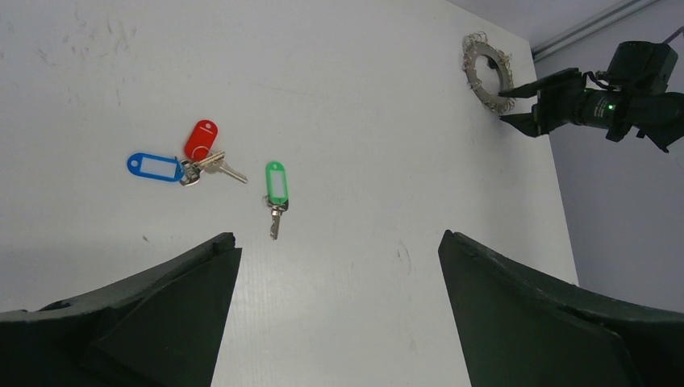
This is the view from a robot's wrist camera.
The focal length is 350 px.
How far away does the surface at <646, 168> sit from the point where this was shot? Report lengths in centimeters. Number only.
69.2
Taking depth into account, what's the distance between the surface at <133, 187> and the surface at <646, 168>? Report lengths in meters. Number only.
0.880
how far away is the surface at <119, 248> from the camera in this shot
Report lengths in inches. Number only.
11.7
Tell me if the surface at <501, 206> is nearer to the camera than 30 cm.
No.
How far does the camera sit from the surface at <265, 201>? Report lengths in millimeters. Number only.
383
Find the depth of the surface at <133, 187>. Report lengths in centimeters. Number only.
31.4
